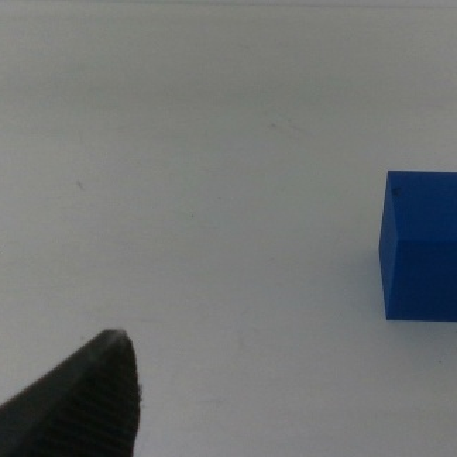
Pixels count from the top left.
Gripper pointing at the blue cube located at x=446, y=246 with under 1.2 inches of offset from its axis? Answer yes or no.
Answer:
no
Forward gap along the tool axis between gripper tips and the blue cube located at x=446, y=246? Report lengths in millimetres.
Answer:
149 millimetres
